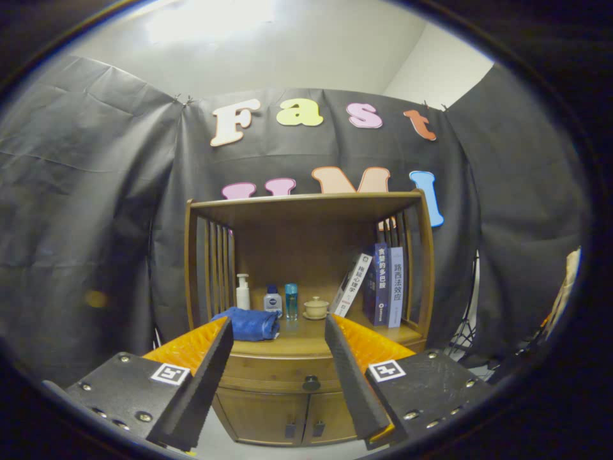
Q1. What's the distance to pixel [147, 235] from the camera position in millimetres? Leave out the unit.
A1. 680

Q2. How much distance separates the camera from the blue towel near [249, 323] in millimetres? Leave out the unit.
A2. 442

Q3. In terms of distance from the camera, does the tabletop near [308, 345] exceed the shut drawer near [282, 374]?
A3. yes

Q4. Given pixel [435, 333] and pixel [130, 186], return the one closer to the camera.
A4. pixel [130, 186]

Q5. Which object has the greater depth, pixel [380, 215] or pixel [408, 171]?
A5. pixel [408, 171]

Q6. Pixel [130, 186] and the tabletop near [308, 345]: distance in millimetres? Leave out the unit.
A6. 879

